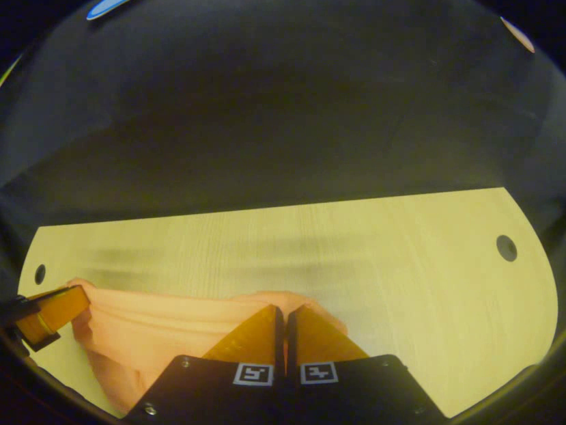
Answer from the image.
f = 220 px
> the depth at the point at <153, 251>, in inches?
10.6 in or so.
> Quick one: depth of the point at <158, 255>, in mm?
I'd say 265 mm.
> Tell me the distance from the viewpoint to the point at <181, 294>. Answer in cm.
Approximately 22.5 cm.
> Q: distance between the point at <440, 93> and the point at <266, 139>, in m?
That's roughly 0.201 m.
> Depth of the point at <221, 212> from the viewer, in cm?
It's roughly 31.3 cm from the lens.
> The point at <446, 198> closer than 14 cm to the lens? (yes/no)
no
